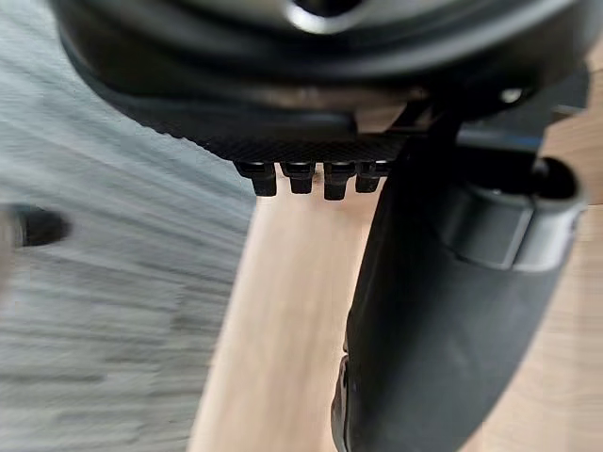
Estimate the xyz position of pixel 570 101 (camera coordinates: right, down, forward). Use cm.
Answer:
(4.4, -2.4, 4.8)

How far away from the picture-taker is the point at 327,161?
3.50 inches

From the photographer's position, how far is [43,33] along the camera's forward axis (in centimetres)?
45.8

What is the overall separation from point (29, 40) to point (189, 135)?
65.9cm

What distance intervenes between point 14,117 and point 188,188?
28.5cm

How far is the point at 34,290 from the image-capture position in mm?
452

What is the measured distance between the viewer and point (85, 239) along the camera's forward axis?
1.635ft

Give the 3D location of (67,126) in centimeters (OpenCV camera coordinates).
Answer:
(-42.6, -19.5, 48.3)

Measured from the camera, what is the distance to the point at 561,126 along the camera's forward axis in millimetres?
361

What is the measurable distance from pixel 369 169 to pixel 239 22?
0.282 ft

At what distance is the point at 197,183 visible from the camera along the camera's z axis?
63.1 centimetres

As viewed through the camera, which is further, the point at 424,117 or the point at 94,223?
the point at 94,223

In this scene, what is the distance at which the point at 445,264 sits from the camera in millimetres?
49

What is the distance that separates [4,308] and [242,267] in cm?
40.4

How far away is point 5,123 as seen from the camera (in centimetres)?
42.9

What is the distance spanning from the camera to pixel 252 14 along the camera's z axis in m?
0.040

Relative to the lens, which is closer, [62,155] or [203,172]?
[62,155]

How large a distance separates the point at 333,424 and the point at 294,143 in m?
0.087

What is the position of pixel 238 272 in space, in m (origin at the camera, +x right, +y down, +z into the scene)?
(-0.186, 0.081, 0.696)

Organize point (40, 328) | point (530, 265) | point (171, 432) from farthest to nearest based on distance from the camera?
point (171, 432), point (40, 328), point (530, 265)

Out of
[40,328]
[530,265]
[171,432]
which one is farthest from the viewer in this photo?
[171,432]

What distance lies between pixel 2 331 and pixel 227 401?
1.320 ft

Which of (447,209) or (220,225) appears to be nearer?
(447,209)
